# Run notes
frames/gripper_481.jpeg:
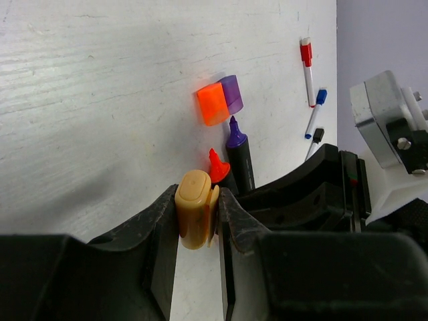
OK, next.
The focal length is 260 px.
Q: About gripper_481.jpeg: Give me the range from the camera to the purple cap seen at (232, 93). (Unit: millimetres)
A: about 238 mm
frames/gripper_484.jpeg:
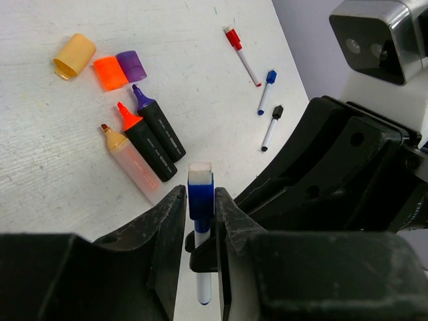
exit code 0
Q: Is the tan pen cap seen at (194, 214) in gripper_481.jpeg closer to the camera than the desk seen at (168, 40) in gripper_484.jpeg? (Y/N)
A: Y
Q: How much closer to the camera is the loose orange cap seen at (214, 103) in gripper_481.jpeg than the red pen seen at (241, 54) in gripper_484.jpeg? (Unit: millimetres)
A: 223 mm
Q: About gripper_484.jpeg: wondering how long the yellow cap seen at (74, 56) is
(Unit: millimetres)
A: about 46 mm
